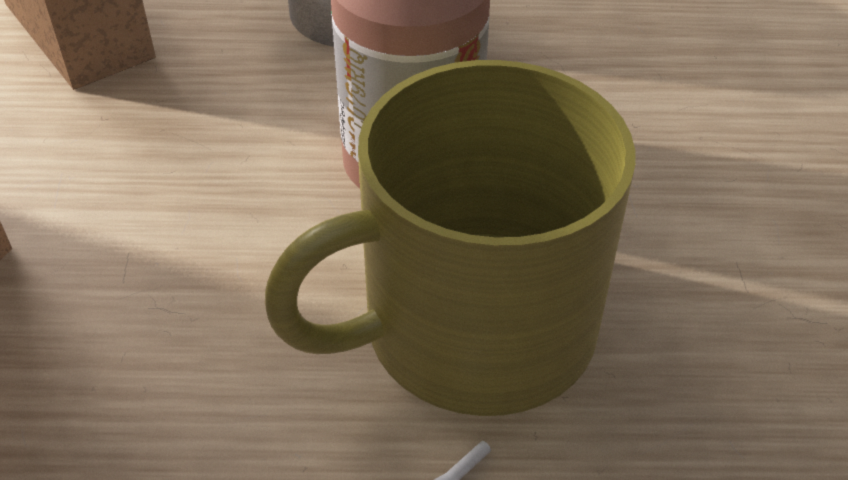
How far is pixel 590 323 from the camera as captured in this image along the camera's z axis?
1.066ft

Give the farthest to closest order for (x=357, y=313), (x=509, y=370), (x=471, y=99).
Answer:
(x=357, y=313)
(x=471, y=99)
(x=509, y=370)

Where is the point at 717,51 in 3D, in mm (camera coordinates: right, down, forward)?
(141, -91, 477)

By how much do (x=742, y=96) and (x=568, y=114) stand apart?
15.8 cm

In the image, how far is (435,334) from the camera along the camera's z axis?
0.310m

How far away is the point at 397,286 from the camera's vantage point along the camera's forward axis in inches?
12.06

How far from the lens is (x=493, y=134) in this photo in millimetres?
351

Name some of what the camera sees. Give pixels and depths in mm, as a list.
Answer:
- mug (463,288): 289 mm

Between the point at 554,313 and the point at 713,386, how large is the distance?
80 mm

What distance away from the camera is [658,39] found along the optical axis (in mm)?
484

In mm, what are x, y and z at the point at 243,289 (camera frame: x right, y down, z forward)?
(-68, 19, 374)

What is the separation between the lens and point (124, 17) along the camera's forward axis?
44.7cm

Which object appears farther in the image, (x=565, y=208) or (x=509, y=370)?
(x=565, y=208)

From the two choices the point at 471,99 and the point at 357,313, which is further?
the point at 357,313

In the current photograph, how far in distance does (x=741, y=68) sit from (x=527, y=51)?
10.1cm

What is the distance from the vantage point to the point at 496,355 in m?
0.311

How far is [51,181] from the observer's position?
0.414 meters

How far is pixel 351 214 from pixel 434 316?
1.60 inches
